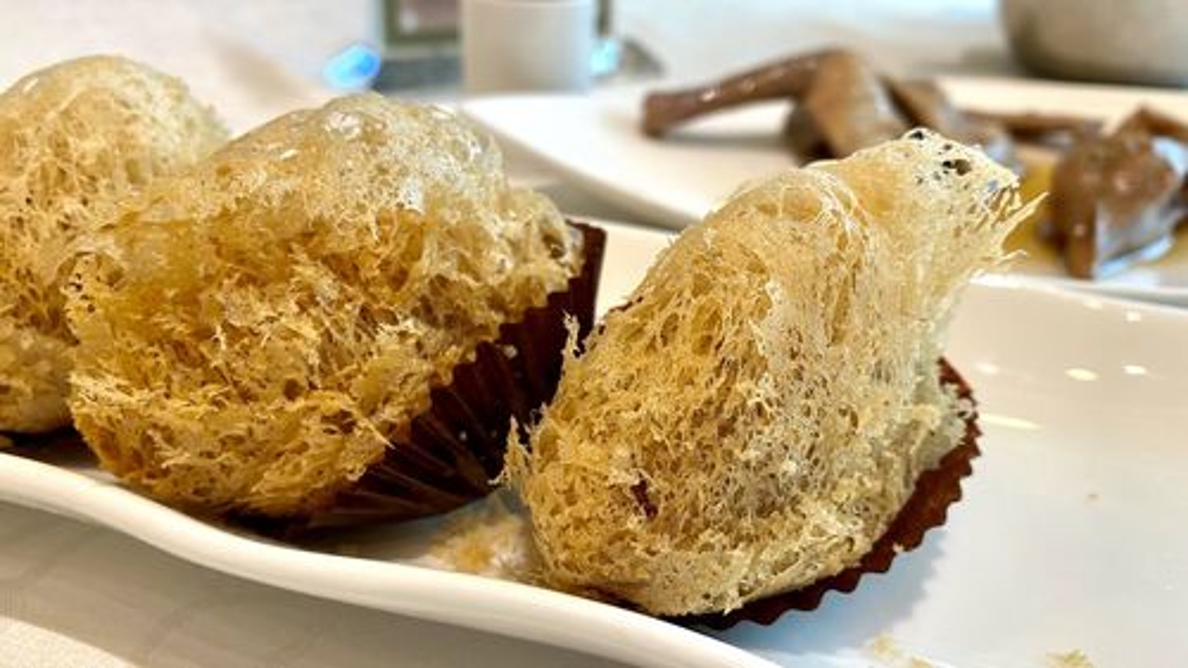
Camera distance of the brown paper cup liner at (466, 417)? A rough figure will do.
Answer: Relative to the camera, the brown paper cup liner at (466, 417) sits at a depth of 27 cm.
How far is the golden crispy pastry at (766, 383) from me, looking through this camera? A rough figure will do.
Answer: In camera coordinates, the golden crispy pastry at (766, 383) has a depth of 25 cm.
Tell me how far into the scene the brown dessert item at (326, 319) sits, measured from the camera. A rough figure will do.
Answer: The range from the camera to the brown dessert item at (326, 319) is 26 cm.
